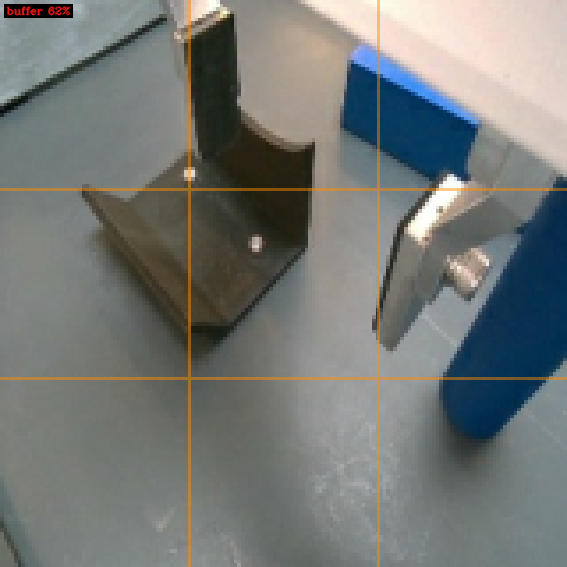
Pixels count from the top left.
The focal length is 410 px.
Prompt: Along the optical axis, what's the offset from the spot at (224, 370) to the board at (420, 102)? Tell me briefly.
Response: Around 5.8 cm deeper.

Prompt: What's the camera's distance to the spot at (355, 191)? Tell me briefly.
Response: Approximately 33.2 cm.

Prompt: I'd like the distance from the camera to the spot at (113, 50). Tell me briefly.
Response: Looks like 41.1 cm.

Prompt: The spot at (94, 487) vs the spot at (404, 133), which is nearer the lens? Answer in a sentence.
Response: The spot at (94, 487) is closest.

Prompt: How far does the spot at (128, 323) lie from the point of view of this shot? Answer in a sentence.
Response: I'd say 27.2 cm.

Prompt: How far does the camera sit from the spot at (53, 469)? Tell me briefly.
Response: 22.8 cm, roughly.

